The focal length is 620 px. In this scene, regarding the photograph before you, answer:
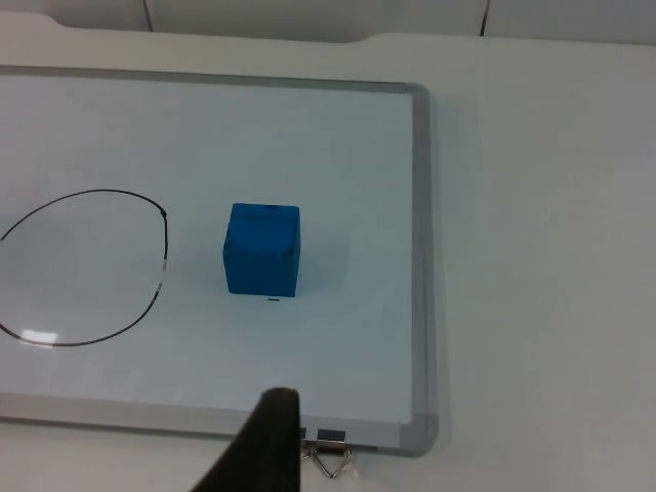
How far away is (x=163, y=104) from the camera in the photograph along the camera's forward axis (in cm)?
61.7

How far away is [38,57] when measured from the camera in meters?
0.682

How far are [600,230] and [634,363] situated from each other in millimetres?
124

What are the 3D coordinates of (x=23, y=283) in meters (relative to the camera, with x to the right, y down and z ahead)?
(-0.231, 0.015, 0.481)

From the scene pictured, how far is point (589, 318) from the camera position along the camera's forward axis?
1.497 ft

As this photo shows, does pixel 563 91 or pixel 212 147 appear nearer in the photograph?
pixel 212 147

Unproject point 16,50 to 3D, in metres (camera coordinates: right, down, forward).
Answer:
(-0.341, -0.235, 0.693)

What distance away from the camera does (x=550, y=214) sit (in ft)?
1.715

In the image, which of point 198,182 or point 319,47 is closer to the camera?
point 198,182

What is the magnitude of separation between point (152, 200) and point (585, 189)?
0.371 metres

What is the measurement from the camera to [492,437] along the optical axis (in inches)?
15.72

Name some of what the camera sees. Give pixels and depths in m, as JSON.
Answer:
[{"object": "blue cube", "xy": [263, 249], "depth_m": 0.430}, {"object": "binder clip", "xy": [328, 451], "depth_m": 0.393}]

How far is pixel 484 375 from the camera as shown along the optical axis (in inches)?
16.81

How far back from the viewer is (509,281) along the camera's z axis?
1.569 feet

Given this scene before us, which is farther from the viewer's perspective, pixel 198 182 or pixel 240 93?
pixel 240 93

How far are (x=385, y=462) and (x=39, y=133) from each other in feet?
1.457

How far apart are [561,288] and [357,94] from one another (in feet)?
0.916

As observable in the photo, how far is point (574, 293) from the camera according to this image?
47.1 cm
